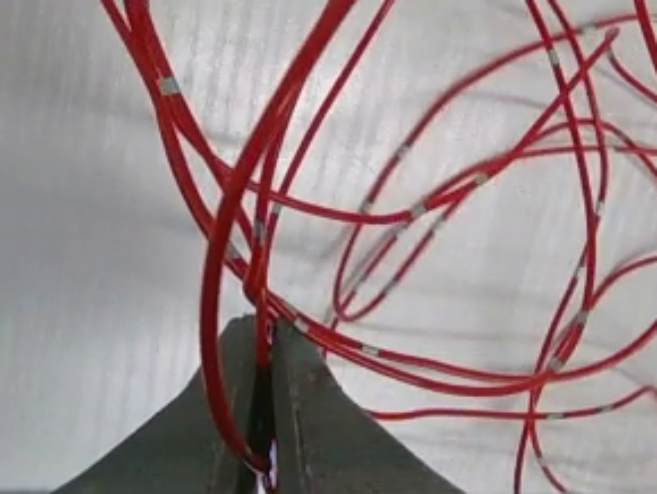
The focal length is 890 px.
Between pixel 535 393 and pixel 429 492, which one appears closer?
pixel 429 492

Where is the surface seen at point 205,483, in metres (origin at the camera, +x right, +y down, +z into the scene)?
(-0.012, 0.021, 0.080)

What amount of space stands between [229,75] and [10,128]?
44mm

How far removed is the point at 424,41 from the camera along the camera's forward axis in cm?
18.6

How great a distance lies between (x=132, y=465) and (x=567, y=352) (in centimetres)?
15.0

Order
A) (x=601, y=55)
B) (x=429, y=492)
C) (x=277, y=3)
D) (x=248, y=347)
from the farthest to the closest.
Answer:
(x=601, y=55) → (x=277, y=3) → (x=248, y=347) → (x=429, y=492)

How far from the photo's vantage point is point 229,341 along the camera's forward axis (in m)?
0.13

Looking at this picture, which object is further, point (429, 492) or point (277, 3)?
point (277, 3)

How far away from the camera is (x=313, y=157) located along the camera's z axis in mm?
184

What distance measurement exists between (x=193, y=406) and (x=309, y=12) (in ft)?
0.33

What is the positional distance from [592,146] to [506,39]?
33 mm

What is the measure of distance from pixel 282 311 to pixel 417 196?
0.04 m

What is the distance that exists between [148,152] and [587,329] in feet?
0.36

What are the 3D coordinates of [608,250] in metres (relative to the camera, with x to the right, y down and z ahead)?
(0.063, 0.001, 0.211)

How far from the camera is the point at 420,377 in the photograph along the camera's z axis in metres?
0.20

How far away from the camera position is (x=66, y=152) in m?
0.17

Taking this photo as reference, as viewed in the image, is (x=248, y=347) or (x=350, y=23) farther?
(x=350, y=23)

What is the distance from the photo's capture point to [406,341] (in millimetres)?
201

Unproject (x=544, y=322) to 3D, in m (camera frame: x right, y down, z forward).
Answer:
(0.048, 0.018, 0.211)

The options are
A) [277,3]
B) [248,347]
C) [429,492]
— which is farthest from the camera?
[277,3]

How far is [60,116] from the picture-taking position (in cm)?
16.8

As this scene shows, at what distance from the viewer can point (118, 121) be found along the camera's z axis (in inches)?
6.74

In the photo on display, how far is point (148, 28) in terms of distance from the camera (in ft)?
0.54
